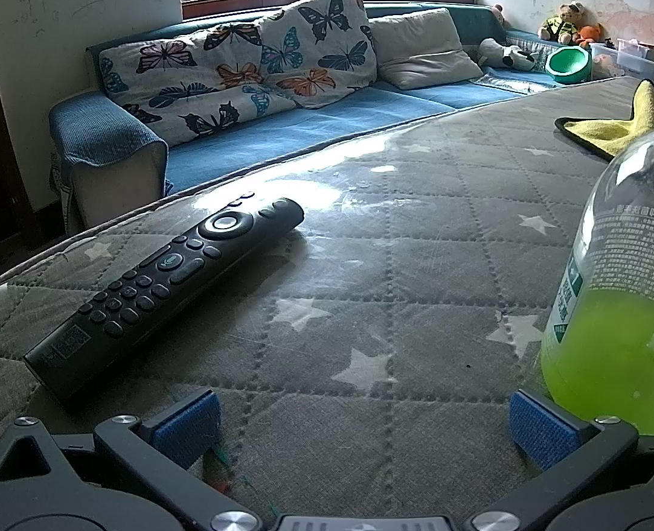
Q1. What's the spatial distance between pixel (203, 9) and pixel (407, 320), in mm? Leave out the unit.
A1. 2207

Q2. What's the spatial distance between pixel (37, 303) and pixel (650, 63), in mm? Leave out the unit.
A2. 2534

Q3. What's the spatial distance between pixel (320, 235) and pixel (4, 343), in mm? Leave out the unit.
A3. 200

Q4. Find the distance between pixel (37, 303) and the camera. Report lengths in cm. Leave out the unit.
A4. 23.3

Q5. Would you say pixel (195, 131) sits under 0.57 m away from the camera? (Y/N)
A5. N

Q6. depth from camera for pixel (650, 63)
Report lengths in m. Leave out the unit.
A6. 1.677

